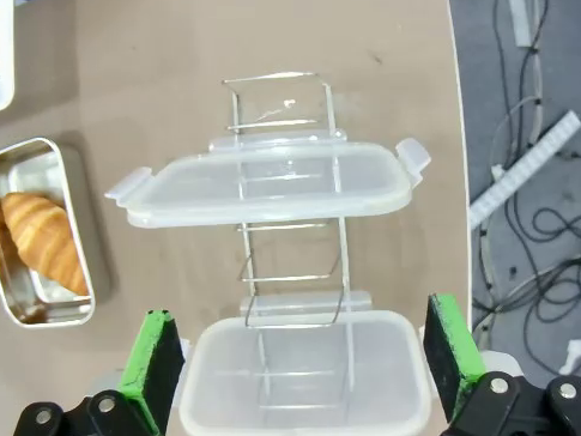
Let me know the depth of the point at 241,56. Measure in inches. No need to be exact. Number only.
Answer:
15
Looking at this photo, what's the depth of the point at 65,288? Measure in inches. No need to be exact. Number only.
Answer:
17
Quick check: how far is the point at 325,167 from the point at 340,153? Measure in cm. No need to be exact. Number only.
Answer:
3
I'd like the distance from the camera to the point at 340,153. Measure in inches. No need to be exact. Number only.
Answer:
14
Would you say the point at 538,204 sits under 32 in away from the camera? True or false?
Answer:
false
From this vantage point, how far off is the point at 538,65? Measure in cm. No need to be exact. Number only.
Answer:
115
